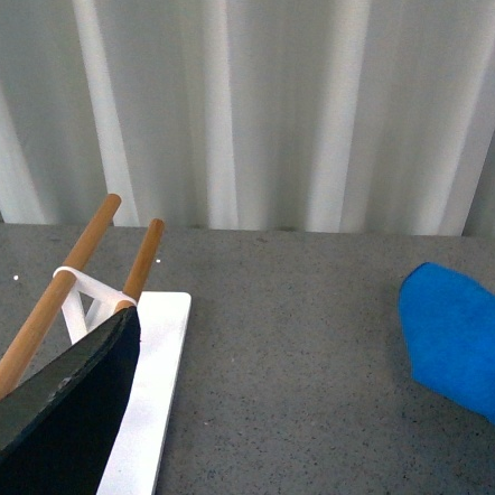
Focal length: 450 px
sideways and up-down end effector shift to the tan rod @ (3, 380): Left by 162 mm / down by 127 mm
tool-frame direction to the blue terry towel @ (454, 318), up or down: Down
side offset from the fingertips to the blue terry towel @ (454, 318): Right by 129 mm
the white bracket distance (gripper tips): 282 mm
